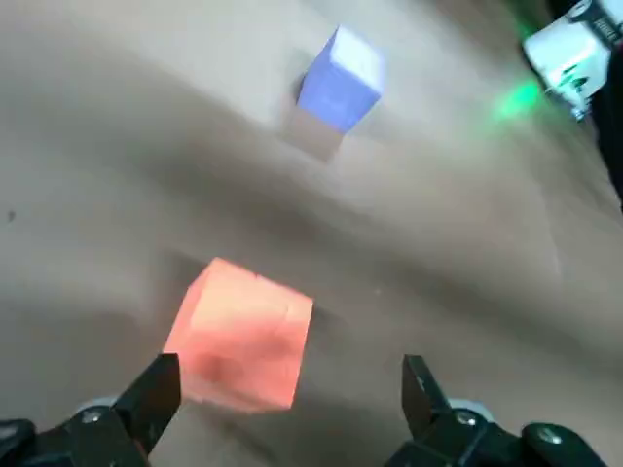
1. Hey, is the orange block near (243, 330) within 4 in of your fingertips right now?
Yep
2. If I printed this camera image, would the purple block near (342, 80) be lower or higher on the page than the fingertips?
The purple block near (342, 80) is higher in the camera image.
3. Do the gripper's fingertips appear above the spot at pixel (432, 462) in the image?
Yep.
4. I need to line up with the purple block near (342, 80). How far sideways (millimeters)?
30 mm to the right to line up with the purple block near (342, 80).
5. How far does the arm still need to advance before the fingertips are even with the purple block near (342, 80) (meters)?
Approximately 0.200 m.
